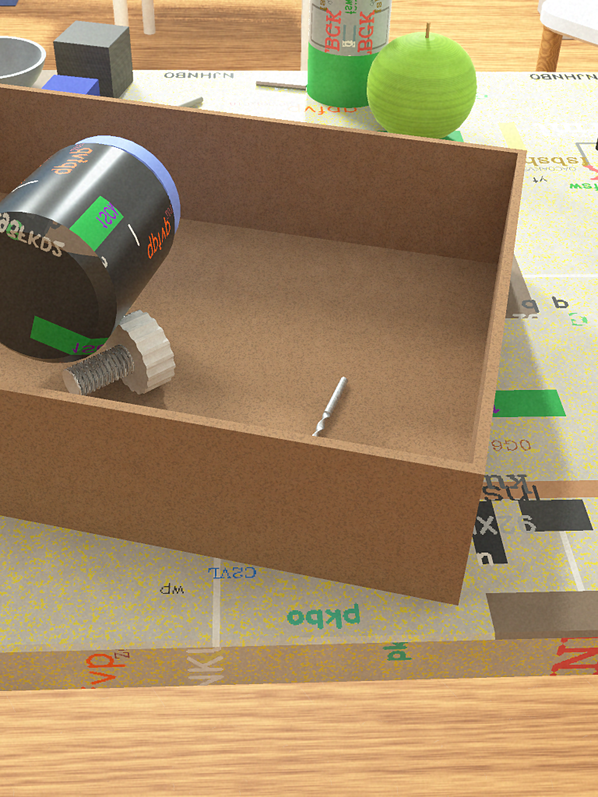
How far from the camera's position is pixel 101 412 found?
39.1 centimetres

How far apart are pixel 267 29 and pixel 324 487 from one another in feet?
7.595

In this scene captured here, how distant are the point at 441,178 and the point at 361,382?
0.458 feet

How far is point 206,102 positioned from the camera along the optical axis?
769mm

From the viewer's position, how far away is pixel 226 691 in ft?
3.553

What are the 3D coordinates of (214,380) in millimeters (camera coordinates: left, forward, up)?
(43, 516, 9)

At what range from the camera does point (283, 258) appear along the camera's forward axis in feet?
1.978

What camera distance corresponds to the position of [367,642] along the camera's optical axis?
403 millimetres

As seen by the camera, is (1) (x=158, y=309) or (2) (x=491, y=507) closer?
(2) (x=491, y=507)

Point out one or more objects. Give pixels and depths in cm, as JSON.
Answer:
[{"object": "cube", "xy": [96, 55], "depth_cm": 74.1}, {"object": "bolt", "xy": [126, 359], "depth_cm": 49.1}]

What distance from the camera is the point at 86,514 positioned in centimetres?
43.3

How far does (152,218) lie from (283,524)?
167 millimetres

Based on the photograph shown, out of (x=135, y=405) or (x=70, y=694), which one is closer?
(x=135, y=405)

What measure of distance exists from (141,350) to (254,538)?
117 mm

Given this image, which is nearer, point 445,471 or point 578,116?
point 445,471

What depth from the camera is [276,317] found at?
55.8 cm

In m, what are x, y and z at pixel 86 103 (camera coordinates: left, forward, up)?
(0.125, 0.598, 0.173)

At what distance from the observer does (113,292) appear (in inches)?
17.35
